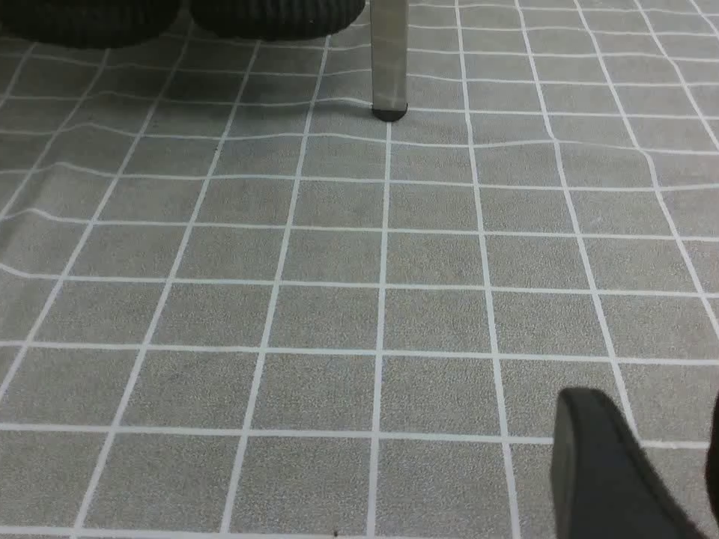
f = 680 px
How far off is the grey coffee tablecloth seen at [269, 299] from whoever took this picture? 31 centimetres
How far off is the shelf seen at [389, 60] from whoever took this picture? 40 centimetres
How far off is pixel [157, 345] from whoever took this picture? 29 centimetres
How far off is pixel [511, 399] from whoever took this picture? 26 centimetres
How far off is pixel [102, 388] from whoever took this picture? 27 centimetres
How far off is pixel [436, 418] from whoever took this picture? 26 centimetres
